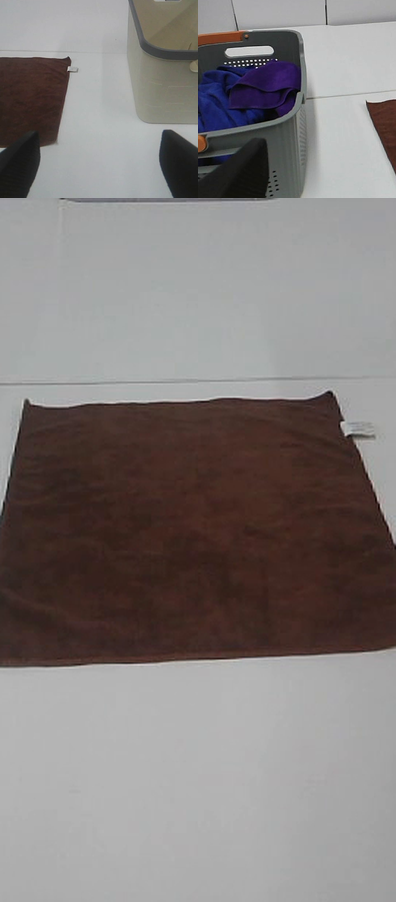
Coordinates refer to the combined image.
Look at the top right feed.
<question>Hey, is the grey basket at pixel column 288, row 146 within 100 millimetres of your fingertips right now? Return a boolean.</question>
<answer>False</answer>
